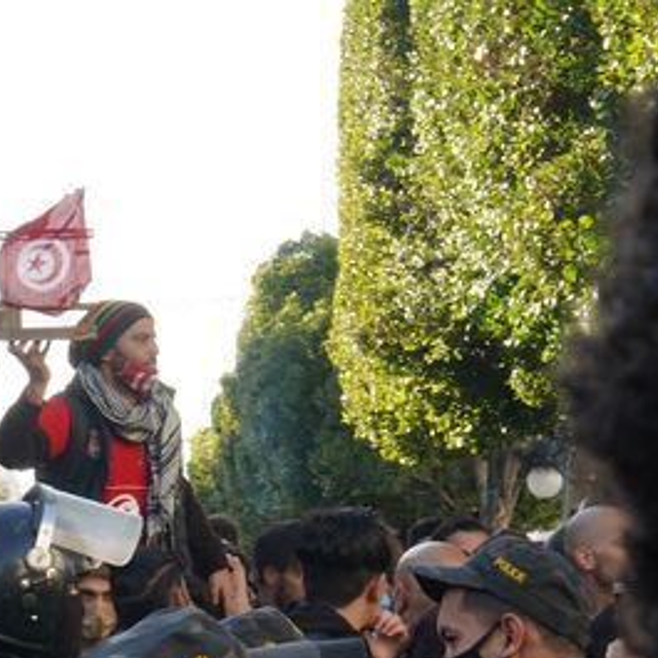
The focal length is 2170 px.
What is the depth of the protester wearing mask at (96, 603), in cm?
739.8
